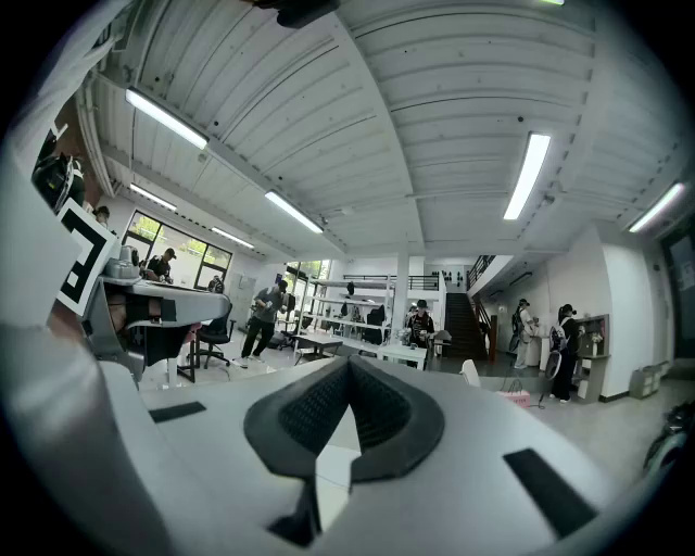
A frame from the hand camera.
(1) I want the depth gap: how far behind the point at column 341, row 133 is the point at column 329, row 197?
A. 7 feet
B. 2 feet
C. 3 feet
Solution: C
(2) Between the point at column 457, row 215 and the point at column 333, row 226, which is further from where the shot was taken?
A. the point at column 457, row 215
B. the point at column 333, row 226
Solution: B
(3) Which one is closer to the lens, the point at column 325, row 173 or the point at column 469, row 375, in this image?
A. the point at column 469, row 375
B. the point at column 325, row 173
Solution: A
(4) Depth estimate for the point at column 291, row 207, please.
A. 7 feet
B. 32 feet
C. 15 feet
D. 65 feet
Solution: A
